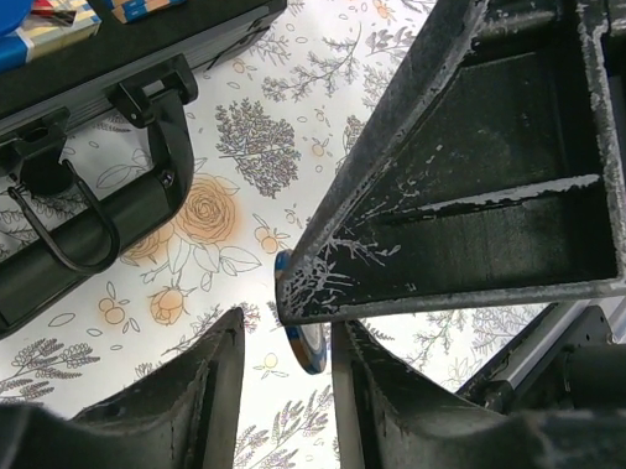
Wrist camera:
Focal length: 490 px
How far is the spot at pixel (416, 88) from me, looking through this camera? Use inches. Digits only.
4.6
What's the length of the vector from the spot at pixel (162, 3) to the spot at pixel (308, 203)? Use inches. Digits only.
5.7
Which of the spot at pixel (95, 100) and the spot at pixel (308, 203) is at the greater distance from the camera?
spot at pixel (308, 203)
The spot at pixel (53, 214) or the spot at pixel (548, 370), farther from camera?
spot at pixel (548, 370)
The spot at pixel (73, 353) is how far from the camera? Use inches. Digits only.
8.1
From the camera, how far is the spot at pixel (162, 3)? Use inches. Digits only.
8.0
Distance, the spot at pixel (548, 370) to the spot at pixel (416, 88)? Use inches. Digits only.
14.6
